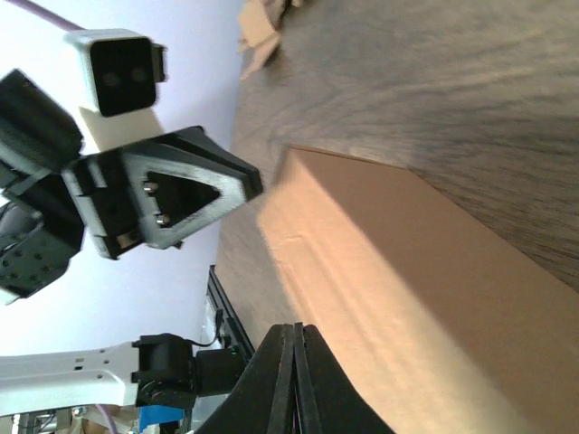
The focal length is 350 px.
What's the depth to point (229, 200) in centimeters? A rough figure will do. 19 cm, roughly.
Estimate depth: point (542, 341). I need it in centimeters. A rough figure will do. 10 cm, roughly.
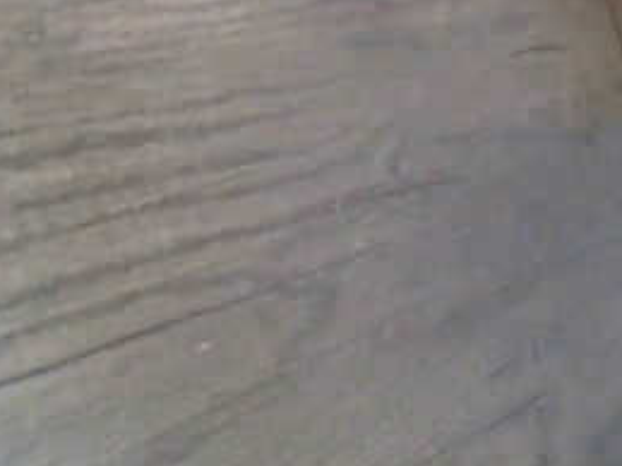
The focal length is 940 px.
What's the depth to point (462, 313) in centimeters? A rough figure will do. 43 cm, roughly.
Estimate depth: point (522, 277). I need it in centimeters. A rough figure will do. 48 cm, roughly.
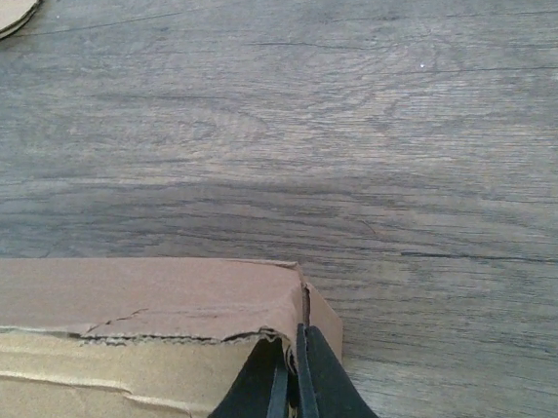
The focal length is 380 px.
What's the depth to point (537, 10) in centimeters? A rough figure will do. 22 cm, roughly.
Estimate depth: point (203, 142). I need it in centimeters. A rough figure will do. 25 cm, roughly.
